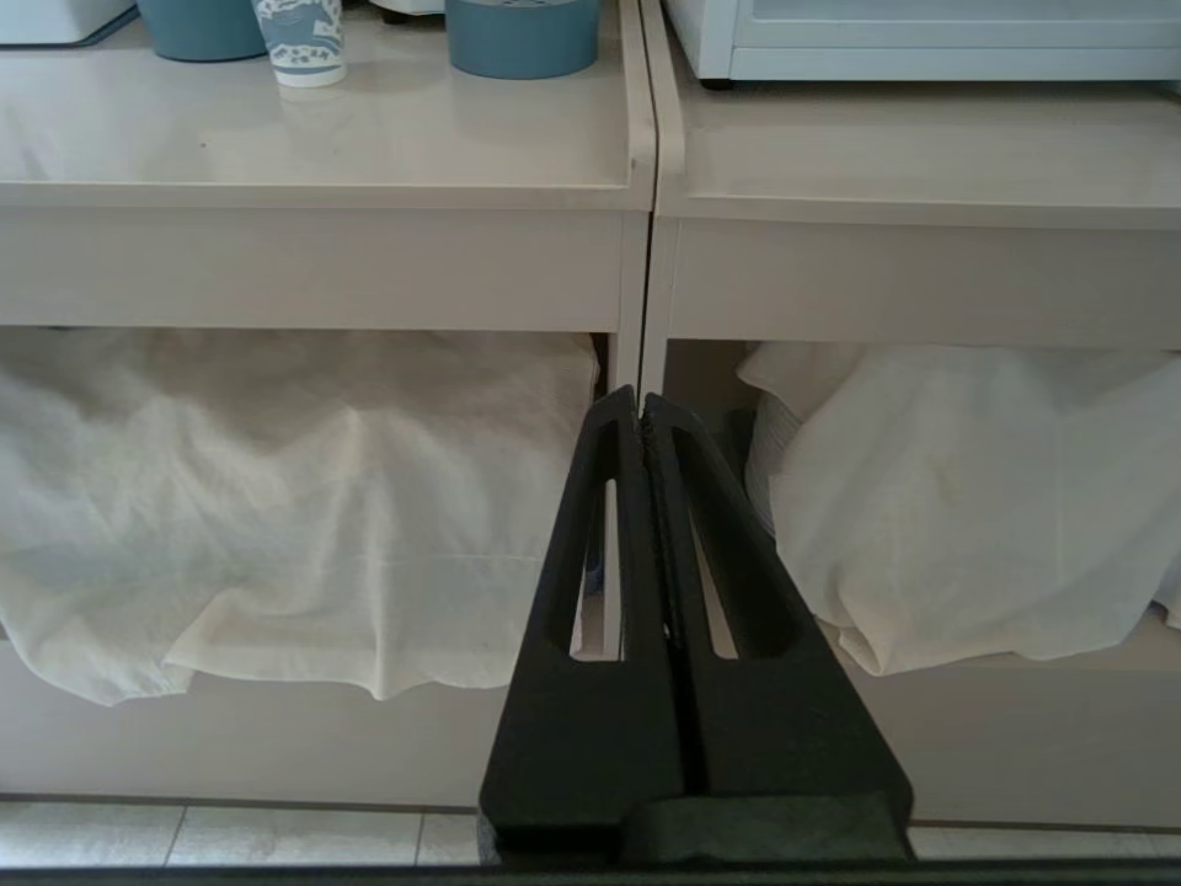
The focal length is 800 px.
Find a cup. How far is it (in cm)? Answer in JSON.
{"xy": [315, 69], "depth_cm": 57.2}
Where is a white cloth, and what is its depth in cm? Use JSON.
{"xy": [1020, 490], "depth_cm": 72.7}
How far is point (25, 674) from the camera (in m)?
0.85
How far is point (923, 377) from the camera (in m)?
0.67
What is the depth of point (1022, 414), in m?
0.69
